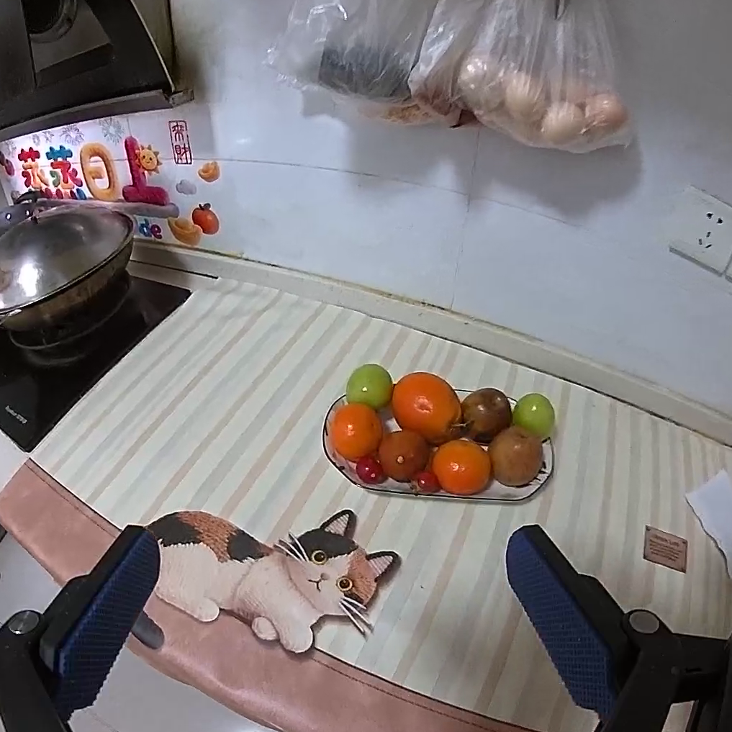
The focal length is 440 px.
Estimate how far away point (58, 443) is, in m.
0.532
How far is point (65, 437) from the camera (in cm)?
54.0
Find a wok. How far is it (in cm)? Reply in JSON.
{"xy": [53, 265], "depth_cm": 52.9}
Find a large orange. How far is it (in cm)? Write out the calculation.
Pixel: (425, 404)
Endpoints: (394, 388), (458, 422)
Size in the image = √((458 − 394)² + (422 − 388)²) = 72 px
True size ≈ 8.2 cm
Depth = focal length × true size / size in the image = 440 × 8.2 / 72 = 50.1 cm
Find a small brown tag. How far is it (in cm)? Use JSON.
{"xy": [665, 548], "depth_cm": 40.8}
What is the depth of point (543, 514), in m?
0.457
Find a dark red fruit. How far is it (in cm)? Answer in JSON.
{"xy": [369, 470], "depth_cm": 46.0}
